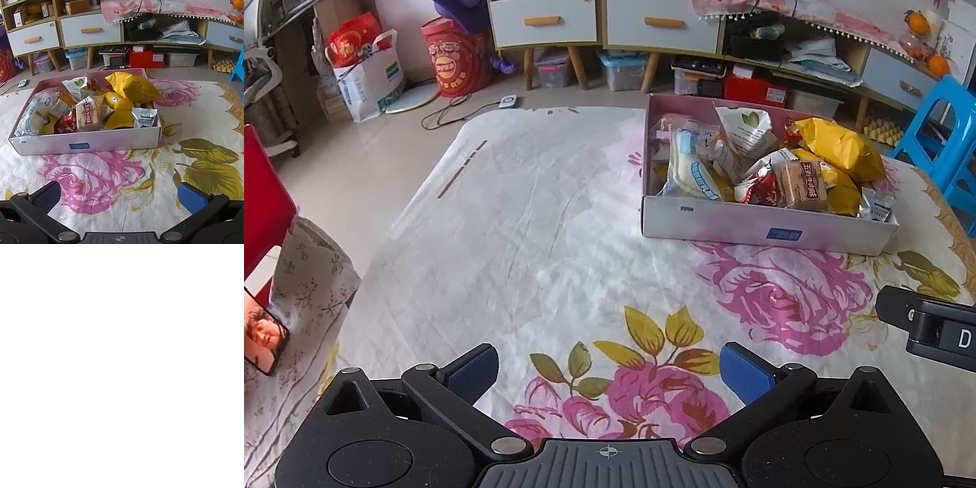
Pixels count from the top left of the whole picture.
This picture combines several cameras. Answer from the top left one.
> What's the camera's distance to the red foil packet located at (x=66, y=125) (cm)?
approx. 27.8 centimeters
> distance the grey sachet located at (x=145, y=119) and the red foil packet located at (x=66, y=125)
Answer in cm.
approx. 12.4 centimeters
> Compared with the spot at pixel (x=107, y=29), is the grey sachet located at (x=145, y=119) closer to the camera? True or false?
true
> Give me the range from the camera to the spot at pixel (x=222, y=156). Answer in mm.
approx. 270 millimeters
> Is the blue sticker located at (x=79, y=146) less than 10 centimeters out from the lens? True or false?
false
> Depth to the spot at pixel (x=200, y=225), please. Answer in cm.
approx. 5.8 centimeters
